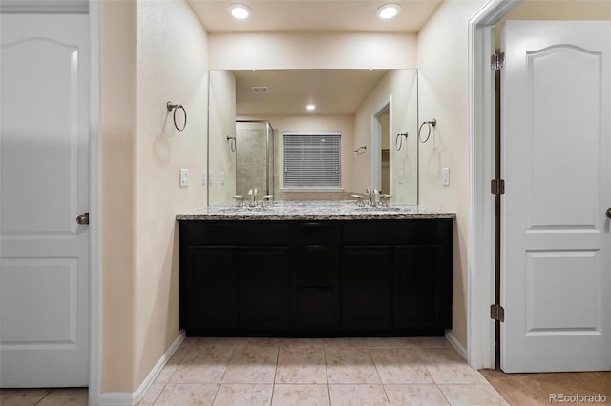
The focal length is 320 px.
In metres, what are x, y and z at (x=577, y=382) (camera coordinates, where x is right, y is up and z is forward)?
(1.50, -0.99, 1.77)

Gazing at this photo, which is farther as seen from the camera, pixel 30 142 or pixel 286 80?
pixel 286 80

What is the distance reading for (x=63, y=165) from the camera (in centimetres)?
167

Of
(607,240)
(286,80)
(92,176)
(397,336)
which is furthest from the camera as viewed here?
(286,80)

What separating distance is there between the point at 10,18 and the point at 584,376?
3.68 m

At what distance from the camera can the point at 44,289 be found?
1.69 metres

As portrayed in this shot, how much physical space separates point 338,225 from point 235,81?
1605 millimetres

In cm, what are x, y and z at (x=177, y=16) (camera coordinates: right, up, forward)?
(-84, 123, 210)

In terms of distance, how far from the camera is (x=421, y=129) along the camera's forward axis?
2.73m

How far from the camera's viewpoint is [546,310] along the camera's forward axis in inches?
73.2

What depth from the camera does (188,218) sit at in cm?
217

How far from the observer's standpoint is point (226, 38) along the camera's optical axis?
2.76 m

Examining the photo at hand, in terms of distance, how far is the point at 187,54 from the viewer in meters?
2.30

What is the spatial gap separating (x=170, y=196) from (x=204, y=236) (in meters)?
0.36

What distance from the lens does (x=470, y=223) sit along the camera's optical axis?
194cm

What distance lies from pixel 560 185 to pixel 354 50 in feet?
6.12

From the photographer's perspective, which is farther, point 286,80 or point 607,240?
point 286,80

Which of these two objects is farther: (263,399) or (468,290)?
(468,290)

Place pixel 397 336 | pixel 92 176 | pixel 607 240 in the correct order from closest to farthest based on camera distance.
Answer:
pixel 92 176 → pixel 607 240 → pixel 397 336

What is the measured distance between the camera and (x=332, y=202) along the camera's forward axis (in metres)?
2.96

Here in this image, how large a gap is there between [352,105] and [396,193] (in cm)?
89

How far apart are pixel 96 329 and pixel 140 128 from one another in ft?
3.37

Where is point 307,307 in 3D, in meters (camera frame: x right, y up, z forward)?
(0.02, -0.73, 2.23)
